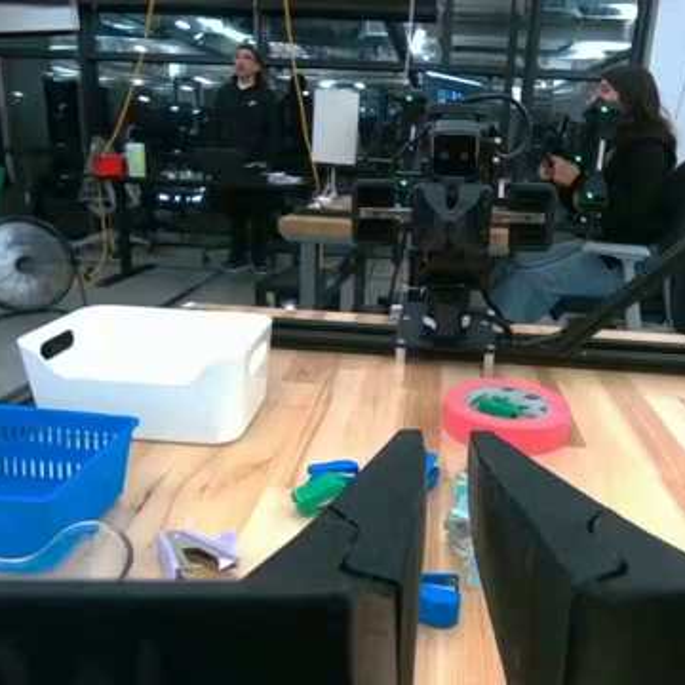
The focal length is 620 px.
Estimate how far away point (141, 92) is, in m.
4.41
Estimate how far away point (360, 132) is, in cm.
225.0
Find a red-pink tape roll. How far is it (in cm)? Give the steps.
Location: (537, 434)
Opposite edges: (443, 402), (570, 426)
Size in pixels = sqrt((570 - 443)^2 + (426 - 402)^2) = 129 px
Real size: about 11.6 cm
Distance from the camera = focal length * real size / size in pixels = 620 * 11.6 / 129 = 55.8 cm
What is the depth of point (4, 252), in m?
3.48
